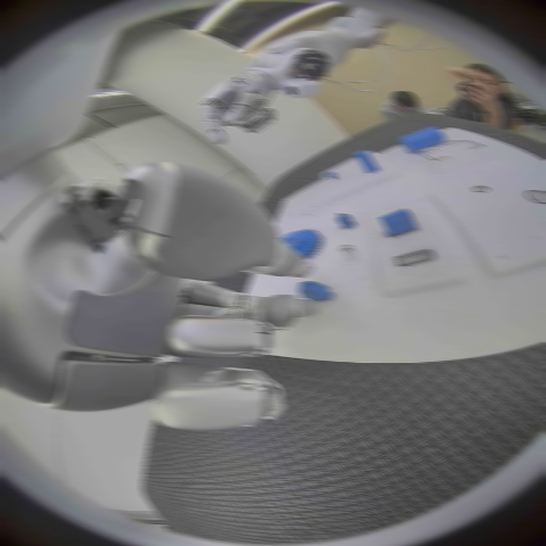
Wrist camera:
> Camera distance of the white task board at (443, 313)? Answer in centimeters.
~7.7 centimetres.
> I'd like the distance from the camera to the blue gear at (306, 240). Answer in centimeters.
~19.9 centimetres.
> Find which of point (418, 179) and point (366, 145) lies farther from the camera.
Point (366, 145).
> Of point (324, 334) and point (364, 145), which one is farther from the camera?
Point (364, 145).
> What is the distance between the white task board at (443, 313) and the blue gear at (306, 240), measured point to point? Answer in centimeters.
~15.1 centimetres.
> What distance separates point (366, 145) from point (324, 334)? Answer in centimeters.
~45.6 centimetres.
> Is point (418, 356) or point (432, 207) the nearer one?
Point (418, 356).
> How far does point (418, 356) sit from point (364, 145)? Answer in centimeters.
~47.3 centimetres.
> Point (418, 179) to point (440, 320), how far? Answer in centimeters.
~17.7 centimetres.
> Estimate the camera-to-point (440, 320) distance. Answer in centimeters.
~7.6 centimetres.
